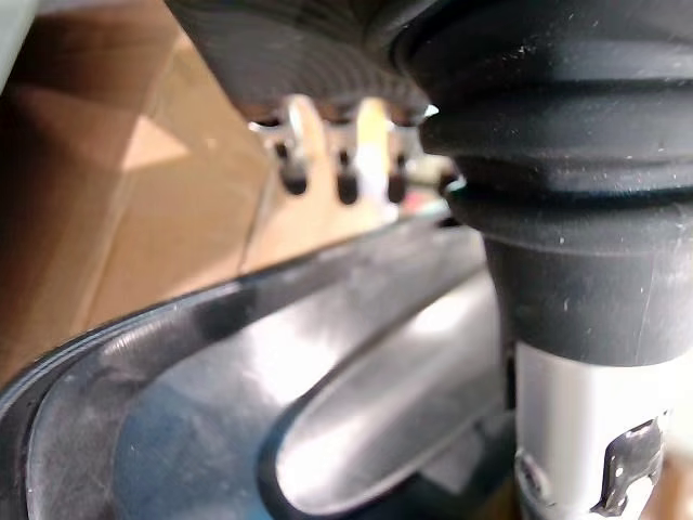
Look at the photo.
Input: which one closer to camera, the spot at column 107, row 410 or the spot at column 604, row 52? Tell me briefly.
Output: Going with the spot at column 604, row 52.
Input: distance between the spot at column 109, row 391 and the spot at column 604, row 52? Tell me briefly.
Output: roughly 126mm
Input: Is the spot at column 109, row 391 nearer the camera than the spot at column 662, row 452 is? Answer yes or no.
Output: No
